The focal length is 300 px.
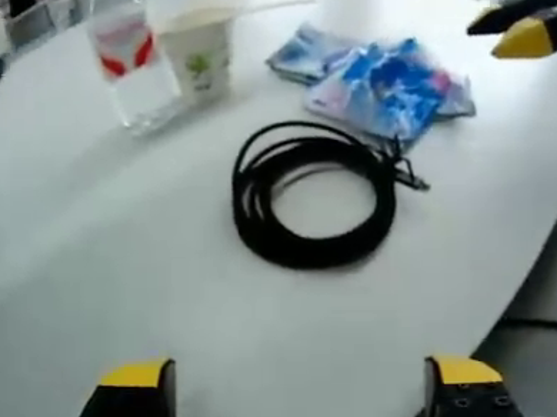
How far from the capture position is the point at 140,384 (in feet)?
0.265

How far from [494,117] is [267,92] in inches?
9.97

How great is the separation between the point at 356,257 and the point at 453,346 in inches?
3.07

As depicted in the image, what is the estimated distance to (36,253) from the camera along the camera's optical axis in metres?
0.182

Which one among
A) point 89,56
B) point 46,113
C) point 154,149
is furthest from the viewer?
point 89,56

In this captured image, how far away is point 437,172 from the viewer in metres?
0.214

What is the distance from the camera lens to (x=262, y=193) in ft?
0.629

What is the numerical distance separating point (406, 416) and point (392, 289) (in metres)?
0.073

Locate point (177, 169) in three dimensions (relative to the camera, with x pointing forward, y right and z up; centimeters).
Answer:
(22.4, -7.7, 3.1)

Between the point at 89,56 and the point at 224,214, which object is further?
the point at 89,56

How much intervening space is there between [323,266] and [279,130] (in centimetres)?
12.6

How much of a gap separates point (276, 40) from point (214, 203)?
288 millimetres

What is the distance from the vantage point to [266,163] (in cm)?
20.8

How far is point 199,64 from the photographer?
0.244 meters

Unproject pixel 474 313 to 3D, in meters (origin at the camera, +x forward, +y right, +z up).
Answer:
(0.146, 0.117, -0.061)

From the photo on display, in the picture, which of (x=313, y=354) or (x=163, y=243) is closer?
(x=313, y=354)

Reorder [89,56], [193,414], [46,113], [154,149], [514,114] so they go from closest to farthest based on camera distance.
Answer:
[193,414] < [154,149] < [514,114] < [46,113] < [89,56]

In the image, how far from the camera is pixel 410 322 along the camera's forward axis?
0.147m

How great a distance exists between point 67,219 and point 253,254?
6.21 inches

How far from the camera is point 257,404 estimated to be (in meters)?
0.125

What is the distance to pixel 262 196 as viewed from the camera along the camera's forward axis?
0.190 meters

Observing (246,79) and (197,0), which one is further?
(197,0)

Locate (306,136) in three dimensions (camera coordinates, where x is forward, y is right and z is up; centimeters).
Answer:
(22.3, 2.1, 5.4)
